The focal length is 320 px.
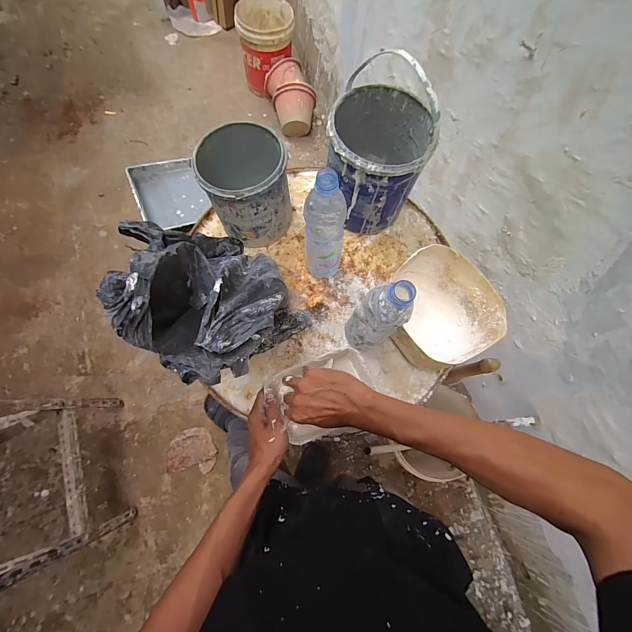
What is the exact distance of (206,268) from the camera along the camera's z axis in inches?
18.23

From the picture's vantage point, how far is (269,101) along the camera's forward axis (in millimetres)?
2124

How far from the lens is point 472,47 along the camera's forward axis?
841 mm

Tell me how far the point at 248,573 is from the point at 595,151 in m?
0.91

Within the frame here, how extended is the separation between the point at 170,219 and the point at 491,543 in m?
1.83

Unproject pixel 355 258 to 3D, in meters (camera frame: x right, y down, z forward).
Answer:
(0.083, -0.118, 0.662)

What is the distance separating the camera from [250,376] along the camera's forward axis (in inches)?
22.59

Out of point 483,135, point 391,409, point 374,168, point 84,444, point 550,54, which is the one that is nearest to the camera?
point 391,409

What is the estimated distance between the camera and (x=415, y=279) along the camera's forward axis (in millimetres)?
644

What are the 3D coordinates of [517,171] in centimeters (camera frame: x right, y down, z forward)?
(50.3, -35.9, 79.8)

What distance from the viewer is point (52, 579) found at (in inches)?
46.35

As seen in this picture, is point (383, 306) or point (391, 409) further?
point (383, 306)

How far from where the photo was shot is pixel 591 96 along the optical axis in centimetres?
61.1

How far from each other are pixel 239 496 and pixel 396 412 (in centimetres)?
24.5

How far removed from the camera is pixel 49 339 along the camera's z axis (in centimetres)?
151.1

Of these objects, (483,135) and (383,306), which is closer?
(383,306)

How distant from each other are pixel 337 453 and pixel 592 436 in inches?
35.42

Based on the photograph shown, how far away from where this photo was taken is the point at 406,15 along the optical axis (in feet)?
3.47

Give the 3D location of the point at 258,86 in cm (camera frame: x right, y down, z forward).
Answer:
(-36.9, -147.0, 205.7)

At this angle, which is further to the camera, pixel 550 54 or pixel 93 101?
pixel 93 101

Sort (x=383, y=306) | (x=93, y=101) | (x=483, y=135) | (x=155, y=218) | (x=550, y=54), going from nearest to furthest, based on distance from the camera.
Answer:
(x=383, y=306) → (x=550, y=54) → (x=483, y=135) → (x=155, y=218) → (x=93, y=101)

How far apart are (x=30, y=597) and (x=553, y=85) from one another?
218.4cm

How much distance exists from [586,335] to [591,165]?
1.217 ft
